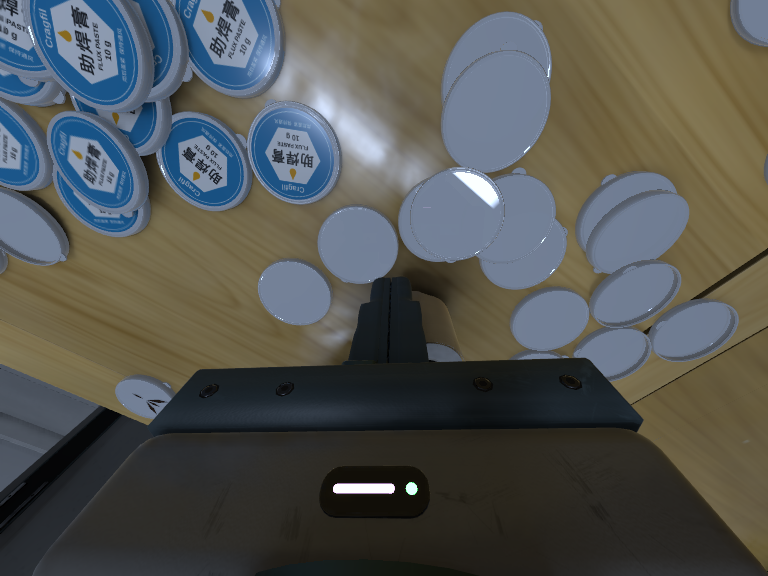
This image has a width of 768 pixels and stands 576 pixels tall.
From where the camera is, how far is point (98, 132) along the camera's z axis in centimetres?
14.6

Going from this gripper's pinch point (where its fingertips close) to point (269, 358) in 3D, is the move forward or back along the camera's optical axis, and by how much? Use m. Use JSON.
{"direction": "forward", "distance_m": 0.072}

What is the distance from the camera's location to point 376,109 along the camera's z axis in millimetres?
150

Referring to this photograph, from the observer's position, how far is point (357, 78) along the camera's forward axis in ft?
0.47

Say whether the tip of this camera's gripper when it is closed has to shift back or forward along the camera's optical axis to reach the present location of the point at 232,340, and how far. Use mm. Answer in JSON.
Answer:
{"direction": "forward", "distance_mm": 64}

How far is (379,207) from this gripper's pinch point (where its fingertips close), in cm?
5.5

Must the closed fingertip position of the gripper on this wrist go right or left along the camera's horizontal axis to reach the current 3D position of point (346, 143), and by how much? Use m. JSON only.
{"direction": "left", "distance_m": 0.027}

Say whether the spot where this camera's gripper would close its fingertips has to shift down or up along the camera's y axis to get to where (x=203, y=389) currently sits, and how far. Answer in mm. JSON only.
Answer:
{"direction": "down", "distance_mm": 25}

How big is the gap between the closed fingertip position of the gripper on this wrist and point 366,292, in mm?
42

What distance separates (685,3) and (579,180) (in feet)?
0.26

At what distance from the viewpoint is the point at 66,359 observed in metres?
0.25

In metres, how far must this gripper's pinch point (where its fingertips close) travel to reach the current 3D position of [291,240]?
0.08

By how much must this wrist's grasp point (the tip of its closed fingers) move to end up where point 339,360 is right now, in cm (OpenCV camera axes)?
(-4.3, 6.0, 7.0)

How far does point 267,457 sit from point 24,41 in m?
0.22

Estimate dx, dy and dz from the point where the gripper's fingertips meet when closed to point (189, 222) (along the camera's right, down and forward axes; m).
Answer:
(-0.135, -0.046, 0.020)

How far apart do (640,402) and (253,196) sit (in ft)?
1.16

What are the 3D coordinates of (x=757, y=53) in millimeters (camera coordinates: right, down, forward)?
(182, -114, 133)

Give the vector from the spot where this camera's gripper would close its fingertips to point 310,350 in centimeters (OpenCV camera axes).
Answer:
(-6.7, 5.0, 6.6)

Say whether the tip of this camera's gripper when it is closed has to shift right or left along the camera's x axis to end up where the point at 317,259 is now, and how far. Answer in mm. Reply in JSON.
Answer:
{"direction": "left", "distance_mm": 52}

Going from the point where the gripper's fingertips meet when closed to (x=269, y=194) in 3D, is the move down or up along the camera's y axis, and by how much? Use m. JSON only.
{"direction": "up", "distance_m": 0.061}
